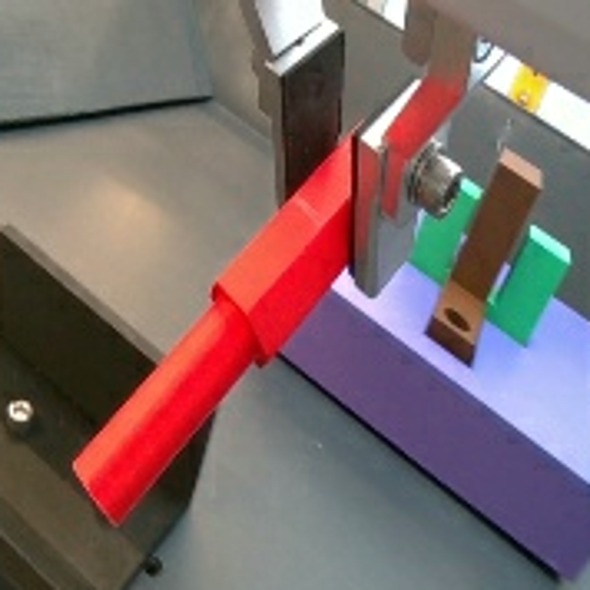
[INFO] depth to the surface at (x=58, y=392): 0.245m
[INFO] distance camera to the surface at (x=190, y=187): 0.465m
[INFO] deeper of the surface at (x=558, y=210) and the surface at (x=190, y=61): the surface at (x=190, y=61)
[INFO] the surface at (x=44, y=114) depth: 0.430m
[INFO] depth reading for the surface at (x=144, y=91): 0.539m
[INFO] the surface at (x=58, y=392) distance from the surface at (x=190, y=187): 0.245m
